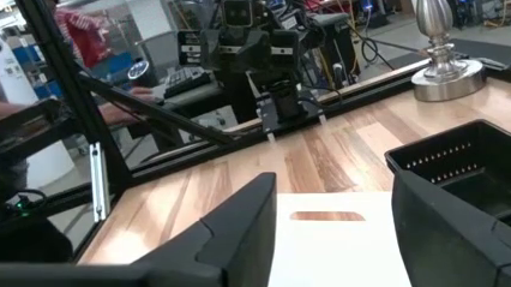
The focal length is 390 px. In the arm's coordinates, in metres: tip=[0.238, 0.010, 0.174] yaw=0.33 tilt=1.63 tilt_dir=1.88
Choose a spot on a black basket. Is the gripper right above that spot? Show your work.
Black basket: at (484, 163)
Going straight down, the gripper lands: below the picture
Offset right in the picture ≈ 0.142 m
Offset up in the picture ≈ 0.279 m
Picture right, in the arm's axes = (cos(yaw), sin(yaw)) = (cos(0.33), sin(0.33)) = (0.946, 0.324)
Picture up, in the arm's axes = (-sin(yaw), cos(yaw)) = (-0.324, 0.946)
Move = offset right × picture right + offset up × picture up = 0.142 × (0.946, 0.324) + 0.279 × (-0.324, 0.946) = (0.044, 0.310) m
New position = tip + move = (0.238, 0.010) + (0.044, 0.310) = (0.282, 0.320) m
Distance to move = √(0.044² + 0.310²) = 0.313 m
Lined up (within 0.02 m)? 0.313 ≥ 0.02, so no
